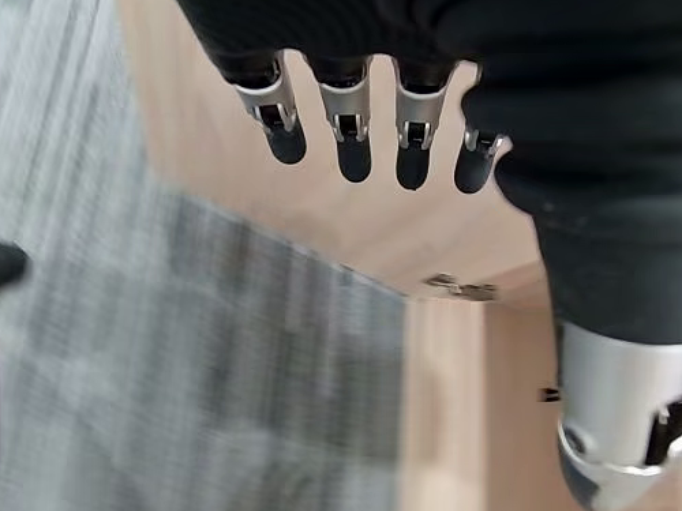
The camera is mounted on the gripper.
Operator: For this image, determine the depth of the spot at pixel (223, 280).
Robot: It's roughly 61.8 centimeters from the lens.
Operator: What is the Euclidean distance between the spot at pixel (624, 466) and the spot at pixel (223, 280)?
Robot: It comes to 58.9 centimeters.
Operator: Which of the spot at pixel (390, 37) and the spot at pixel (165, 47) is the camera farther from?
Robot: It's the spot at pixel (165, 47).
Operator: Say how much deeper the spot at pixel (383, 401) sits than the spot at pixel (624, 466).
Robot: By about 57.7 centimeters.
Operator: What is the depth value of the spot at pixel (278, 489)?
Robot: Its depth is about 57.3 centimeters.
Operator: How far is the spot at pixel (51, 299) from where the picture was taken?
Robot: It's 55.4 centimeters away.
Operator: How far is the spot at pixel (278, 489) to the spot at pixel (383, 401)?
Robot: 19.1 centimeters
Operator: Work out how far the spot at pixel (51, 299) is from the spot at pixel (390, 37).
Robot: They're about 60.4 centimeters apart.
